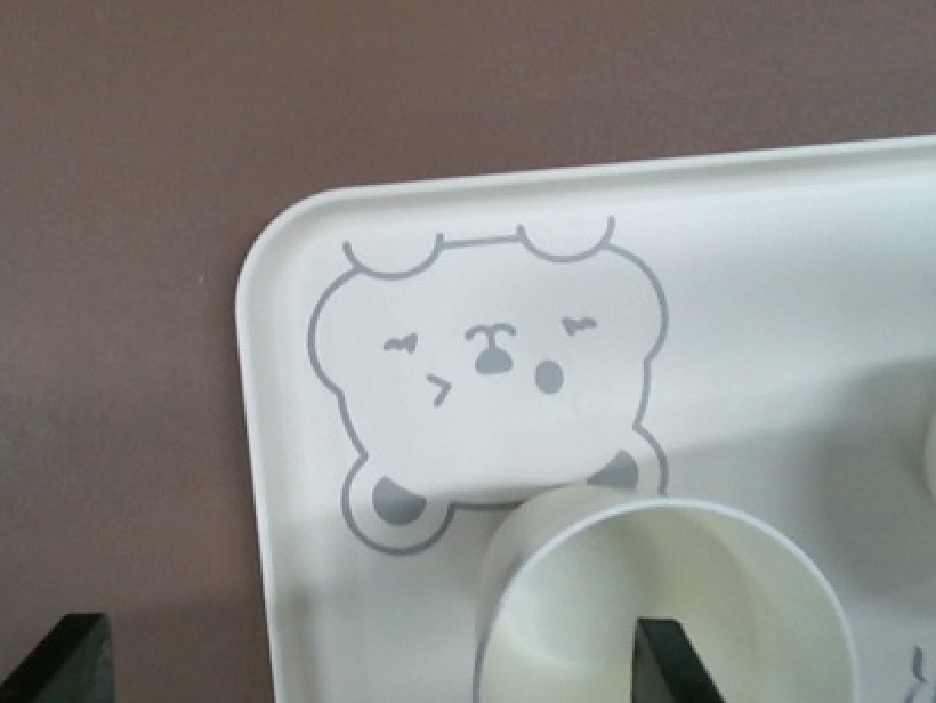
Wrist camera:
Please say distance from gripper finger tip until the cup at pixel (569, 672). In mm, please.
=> 109
